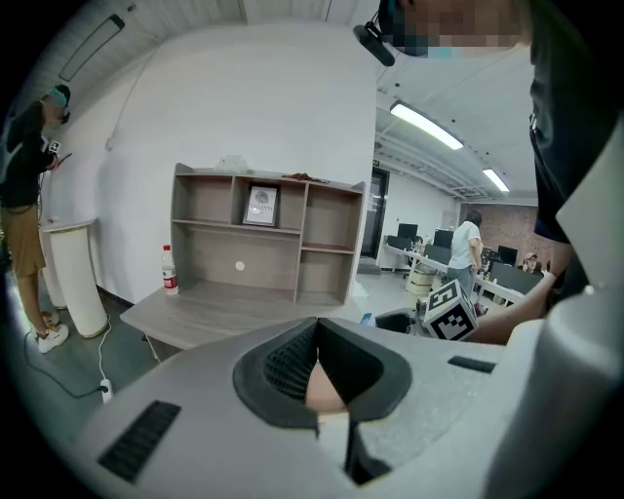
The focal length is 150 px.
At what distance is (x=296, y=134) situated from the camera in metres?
0.629

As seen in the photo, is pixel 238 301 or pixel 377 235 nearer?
pixel 238 301

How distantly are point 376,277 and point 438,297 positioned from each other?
129.54 inches

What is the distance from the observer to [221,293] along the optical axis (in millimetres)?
626

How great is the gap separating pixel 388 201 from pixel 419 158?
1.277 m

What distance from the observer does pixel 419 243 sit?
2.550 metres

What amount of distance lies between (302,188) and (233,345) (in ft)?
2.223

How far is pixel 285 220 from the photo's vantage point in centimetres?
71.0

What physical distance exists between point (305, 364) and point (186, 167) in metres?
0.890

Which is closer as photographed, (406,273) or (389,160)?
(389,160)

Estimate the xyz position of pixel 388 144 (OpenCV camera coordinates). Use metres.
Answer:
(1.351, -1.854, 2.158)

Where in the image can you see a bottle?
(171, 270)

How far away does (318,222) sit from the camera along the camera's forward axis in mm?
726

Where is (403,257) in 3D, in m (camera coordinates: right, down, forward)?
(2.459, 0.280, 3.663)

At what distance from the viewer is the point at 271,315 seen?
55.1cm

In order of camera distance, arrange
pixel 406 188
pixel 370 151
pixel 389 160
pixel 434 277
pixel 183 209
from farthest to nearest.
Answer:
1. pixel 406 188
2. pixel 389 160
3. pixel 434 277
4. pixel 370 151
5. pixel 183 209

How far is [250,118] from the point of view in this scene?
0.576 metres

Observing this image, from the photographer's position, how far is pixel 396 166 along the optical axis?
2975mm
